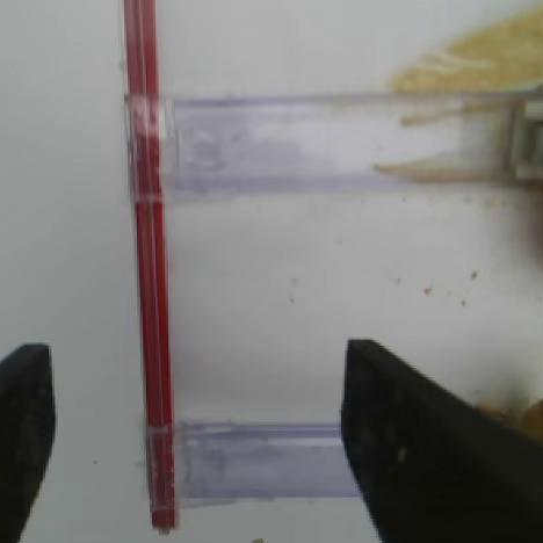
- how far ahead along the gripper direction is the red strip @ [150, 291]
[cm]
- 10 cm more.
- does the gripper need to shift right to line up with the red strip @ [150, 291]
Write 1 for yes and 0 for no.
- 0
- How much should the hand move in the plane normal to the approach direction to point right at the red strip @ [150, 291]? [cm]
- Shift 2 cm to the left and 3 cm down.
